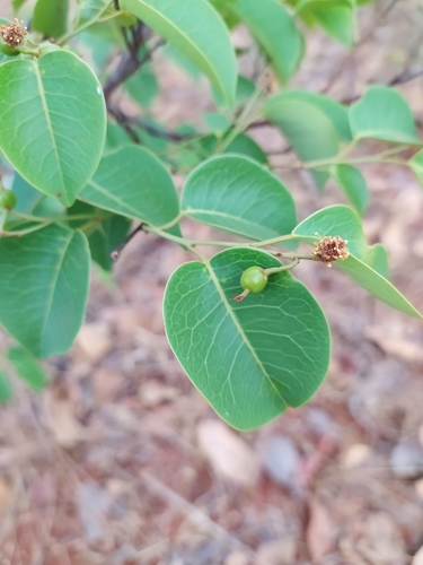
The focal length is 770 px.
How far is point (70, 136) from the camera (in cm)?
20.4
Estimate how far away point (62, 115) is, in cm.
20.4
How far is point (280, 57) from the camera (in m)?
0.276
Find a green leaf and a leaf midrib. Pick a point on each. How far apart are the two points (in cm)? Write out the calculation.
Green leaf: at (245, 337), depth ≈ 21.6 cm
Leaf midrib: at (241, 330), depth ≈ 21.5 cm
Gap in the image plane ≈ 0.2 cm
Depth gap = 21.6 − 21.5 = 0.1 cm
Straight-line distance = √(gap in the image plane² + depth gap²) = √(0.2² + 0.1²) = 0.2 cm
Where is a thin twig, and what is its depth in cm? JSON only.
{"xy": [125, 243], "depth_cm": 24.8}
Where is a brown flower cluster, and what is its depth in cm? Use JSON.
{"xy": [331, 250], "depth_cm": 19.7}
